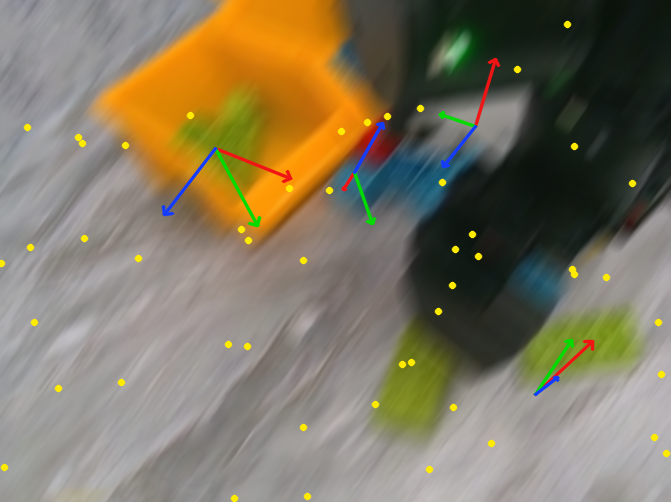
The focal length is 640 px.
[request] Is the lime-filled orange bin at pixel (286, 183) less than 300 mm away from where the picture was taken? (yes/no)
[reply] No.
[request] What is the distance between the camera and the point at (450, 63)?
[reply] The point at (450, 63) sits about 173 mm away.
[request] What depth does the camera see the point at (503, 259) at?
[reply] Roughly 256 mm from the viewpoint.
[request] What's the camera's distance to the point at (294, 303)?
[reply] The depth is 435 mm.
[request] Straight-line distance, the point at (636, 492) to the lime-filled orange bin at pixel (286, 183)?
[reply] ~297 mm
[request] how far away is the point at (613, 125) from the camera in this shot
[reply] 213 mm, roughly.
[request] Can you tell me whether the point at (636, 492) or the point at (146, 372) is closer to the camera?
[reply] The point at (636, 492) is closer.
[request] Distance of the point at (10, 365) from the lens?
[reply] It's 478 mm away.
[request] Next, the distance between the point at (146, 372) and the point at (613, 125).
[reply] It's about 336 mm.
